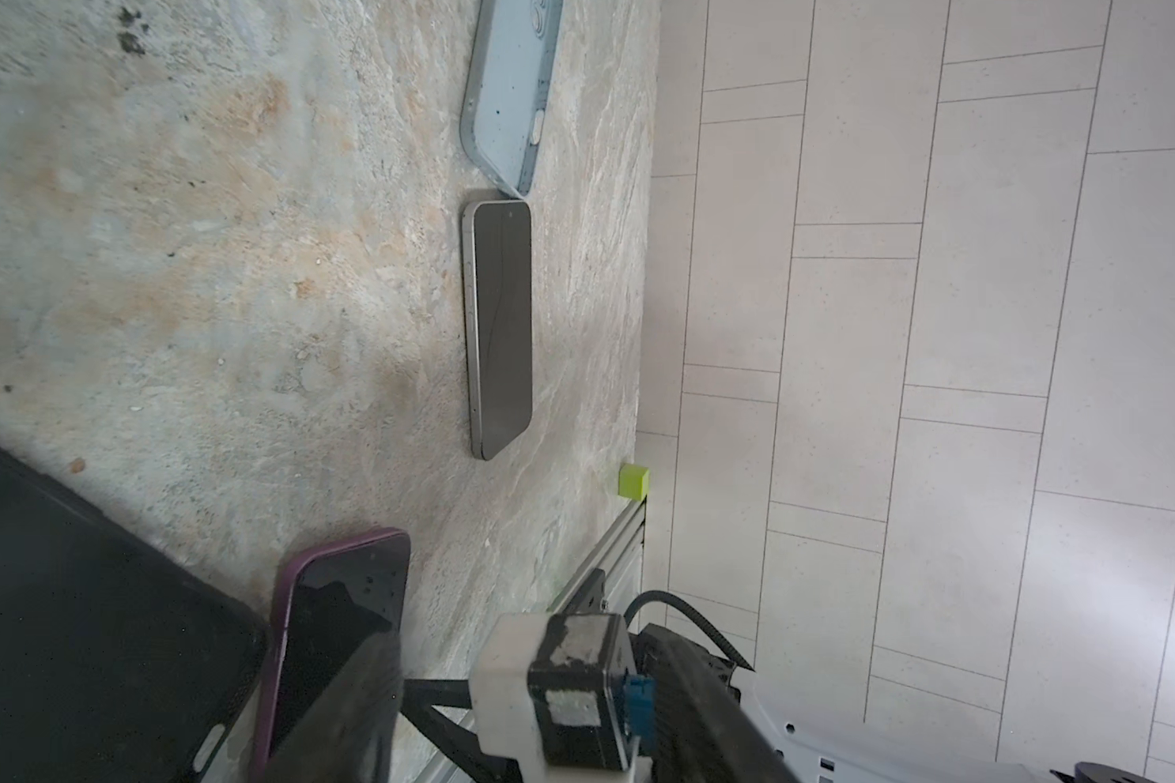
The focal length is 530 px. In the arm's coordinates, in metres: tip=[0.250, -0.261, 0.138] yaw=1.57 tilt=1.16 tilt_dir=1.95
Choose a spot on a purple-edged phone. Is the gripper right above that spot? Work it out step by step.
Purple-edged phone: at (342, 585)
Where the gripper would land: (106, 531)
Offset right in the picture ≈ 0.082 m
Offset up in the picture ≈ -0.055 m
Picture right, in the arm's axes = (cos(yaw), sin(yaw)) = (cos(1.57), sin(1.57)) = (0.001, 1.000)
Picture up, in the arm's axes = (-sin(yaw), cos(yaw)) = (-1.000, 0.001)
Move = offset right × picture right + offset up × picture up = 0.082 × (0.001, 1.000) + (-0.055) × (-1.000, 0.001) = (0.055, 0.082) m
Goal = tip + move = (0.250, -0.261) + (0.055, 0.082) = (0.305, -0.179) m
Distance to move = √(0.055² + 0.082²) = 0.099 m
Lined up (within 0.02 m)? 0.099 ≥ 0.02, so no
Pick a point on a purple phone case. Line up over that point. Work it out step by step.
Purple phone case: at (379, 535)
Where the gripper would land: (106, 531)
Offset right in the picture ≈ 0.106 m
Offset up in the picture ≈ -0.044 m
Picture right, in the arm's axes = (cos(yaw), sin(yaw)) = (cos(1.57), sin(1.57)) = (0.001, 1.000)
Picture up, in the arm's axes = (-sin(yaw), cos(yaw)) = (-1.000, 0.001)
Move = offset right × picture right + offset up × picture up = 0.106 × (0.001, 1.000) + (-0.044) × (-1.000, 0.001) = (0.044, 0.106) m
Goal = tip + move = (0.250, -0.261) + (0.044, 0.106) = (0.294, -0.155) m
Distance to move = √(0.044² + 0.106²) = 0.115 m
Lined up before the move (within 0.02 m)? 0.115 ≥ 0.02, so no
